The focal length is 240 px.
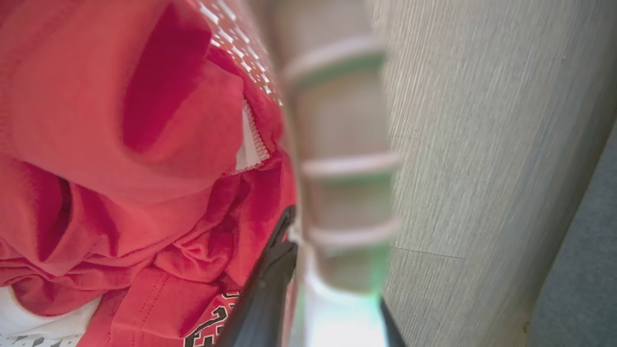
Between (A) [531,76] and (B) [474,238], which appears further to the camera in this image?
(B) [474,238]

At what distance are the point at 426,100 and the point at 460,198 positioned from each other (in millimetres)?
69

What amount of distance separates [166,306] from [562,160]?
25.7 centimetres

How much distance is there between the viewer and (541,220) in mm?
153

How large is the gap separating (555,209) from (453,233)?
0.215 feet

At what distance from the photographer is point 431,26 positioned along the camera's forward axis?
0.445 ft

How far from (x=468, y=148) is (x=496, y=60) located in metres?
0.052

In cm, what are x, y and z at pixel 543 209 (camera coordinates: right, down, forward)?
(15.5, 2.5, 15.1)

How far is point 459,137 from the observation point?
5.82 inches

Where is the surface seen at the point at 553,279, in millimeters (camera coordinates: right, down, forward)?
(161, 71, 148)

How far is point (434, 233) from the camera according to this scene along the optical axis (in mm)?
164

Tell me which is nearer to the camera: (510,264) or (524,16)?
(524,16)

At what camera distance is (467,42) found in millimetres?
135

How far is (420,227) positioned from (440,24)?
5.03 inches

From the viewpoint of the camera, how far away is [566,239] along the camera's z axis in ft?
0.482

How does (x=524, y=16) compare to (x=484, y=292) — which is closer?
(x=524, y=16)

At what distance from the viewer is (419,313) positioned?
0.180m

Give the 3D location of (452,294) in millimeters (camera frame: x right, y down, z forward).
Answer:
(107, 91, 173)

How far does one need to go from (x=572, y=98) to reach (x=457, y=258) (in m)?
0.121

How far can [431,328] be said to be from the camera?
18.2cm

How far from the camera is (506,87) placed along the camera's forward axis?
0.138 meters
